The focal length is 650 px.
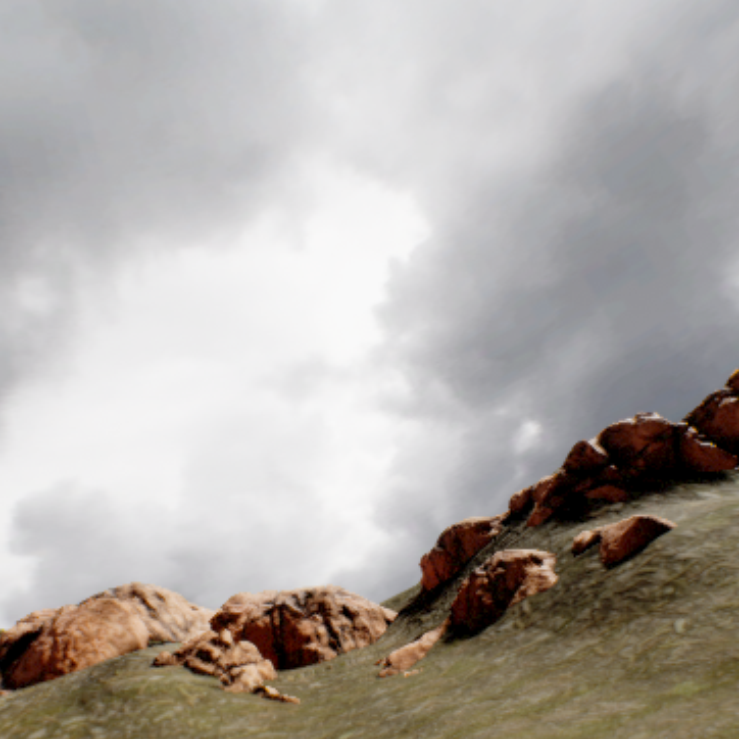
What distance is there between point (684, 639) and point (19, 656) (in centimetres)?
4495

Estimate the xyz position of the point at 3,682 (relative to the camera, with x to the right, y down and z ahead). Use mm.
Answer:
(-25174, 21760, 42103)

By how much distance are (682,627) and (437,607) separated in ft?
75.0

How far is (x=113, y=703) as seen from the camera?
2861 centimetres

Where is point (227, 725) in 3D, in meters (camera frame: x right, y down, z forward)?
(-5.82, 14.77, 24.95)

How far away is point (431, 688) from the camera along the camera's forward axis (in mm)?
23004

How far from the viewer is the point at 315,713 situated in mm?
25256

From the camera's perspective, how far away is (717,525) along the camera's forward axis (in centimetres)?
2472

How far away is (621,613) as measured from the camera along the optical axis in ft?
71.4

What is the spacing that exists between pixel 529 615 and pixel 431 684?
551cm

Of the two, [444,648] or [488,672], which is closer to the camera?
[488,672]

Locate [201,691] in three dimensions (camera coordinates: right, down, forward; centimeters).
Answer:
(-803, 1552, 2924)

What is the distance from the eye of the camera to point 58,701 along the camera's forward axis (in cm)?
3099

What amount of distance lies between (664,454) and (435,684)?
65.8ft

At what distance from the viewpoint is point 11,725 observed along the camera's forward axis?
1125 inches

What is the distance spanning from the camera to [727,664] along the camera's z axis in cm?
1475

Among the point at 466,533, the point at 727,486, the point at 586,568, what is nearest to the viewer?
the point at 586,568

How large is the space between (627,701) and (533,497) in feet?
90.9

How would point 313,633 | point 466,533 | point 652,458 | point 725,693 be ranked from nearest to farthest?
1. point 725,693
2. point 652,458
3. point 313,633
4. point 466,533

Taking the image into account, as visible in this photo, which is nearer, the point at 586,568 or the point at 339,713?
the point at 339,713

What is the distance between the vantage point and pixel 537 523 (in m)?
37.2

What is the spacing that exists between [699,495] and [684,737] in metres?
23.2

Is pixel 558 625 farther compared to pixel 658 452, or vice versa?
pixel 658 452
